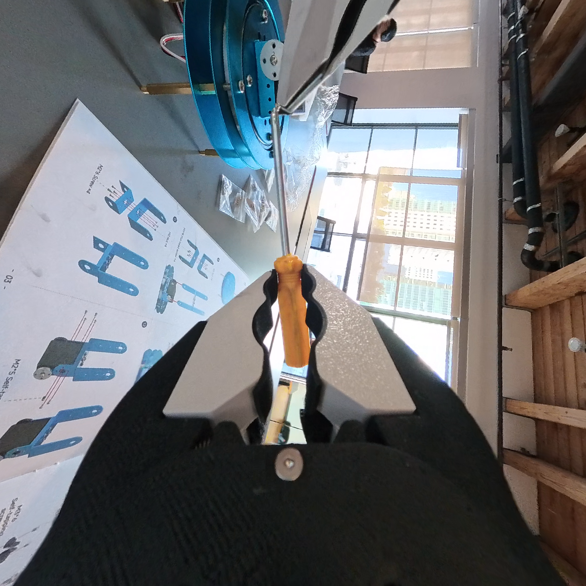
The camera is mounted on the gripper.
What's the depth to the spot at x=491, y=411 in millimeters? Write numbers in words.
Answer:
Two thousand seven hundred seventy-nine millimetres.
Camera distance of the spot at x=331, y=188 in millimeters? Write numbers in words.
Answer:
Four thousand five hundred ten millimetres.
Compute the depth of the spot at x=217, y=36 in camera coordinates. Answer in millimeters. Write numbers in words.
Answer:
One hundred forty-five millimetres.
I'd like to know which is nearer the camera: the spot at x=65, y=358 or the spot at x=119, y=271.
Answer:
The spot at x=65, y=358.
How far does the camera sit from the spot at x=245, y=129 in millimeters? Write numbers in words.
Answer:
One hundred seventy-two millimetres.
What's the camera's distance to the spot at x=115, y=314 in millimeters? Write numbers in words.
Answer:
One hundred seventy-two millimetres.
